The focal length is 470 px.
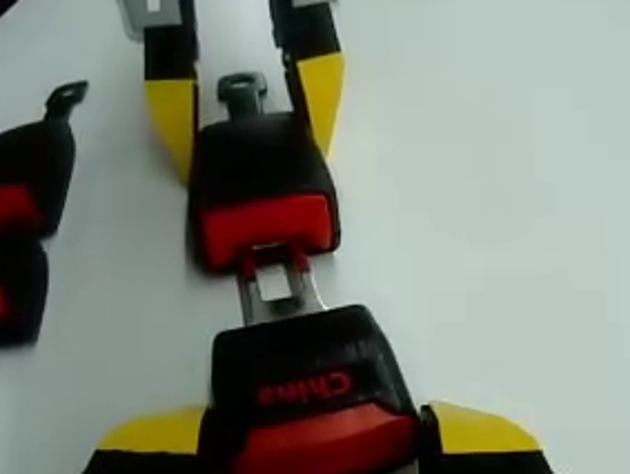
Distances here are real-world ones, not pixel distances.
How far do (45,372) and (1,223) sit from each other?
7.3 cm

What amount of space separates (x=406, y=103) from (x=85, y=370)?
19.9cm

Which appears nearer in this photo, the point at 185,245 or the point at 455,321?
the point at 455,321

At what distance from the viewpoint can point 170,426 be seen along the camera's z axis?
0.10 m

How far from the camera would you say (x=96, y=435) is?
12.3 centimetres

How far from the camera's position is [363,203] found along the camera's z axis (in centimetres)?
18.8

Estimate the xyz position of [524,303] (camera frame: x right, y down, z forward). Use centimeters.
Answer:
(7.1, 2.3, 14.9)

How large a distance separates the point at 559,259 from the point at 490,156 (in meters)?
0.07

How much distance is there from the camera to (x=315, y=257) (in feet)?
0.56

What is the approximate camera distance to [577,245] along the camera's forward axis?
0.541 feet

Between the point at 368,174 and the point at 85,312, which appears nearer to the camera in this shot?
the point at 85,312

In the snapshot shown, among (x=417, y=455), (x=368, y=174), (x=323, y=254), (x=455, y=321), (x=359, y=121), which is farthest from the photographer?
(x=359, y=121)

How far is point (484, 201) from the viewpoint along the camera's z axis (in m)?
0.18

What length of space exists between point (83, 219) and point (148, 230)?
0.116 feet

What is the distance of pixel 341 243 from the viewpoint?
0.17 meters

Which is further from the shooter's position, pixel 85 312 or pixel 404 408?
pixel 85 312

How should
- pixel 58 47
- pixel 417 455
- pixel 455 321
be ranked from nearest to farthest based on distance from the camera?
pixel 417 455
pixel 455 321
pixel 58 47

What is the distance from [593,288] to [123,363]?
0.542 ft

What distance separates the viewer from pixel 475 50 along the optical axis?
28.9 centimetres

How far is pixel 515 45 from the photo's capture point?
0.967 ft

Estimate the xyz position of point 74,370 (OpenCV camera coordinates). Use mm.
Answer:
(-80, 46, 138)

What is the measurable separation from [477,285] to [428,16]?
26.4 cm

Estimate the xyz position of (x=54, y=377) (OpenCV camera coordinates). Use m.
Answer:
(-0.087, 0.048, 0.136)
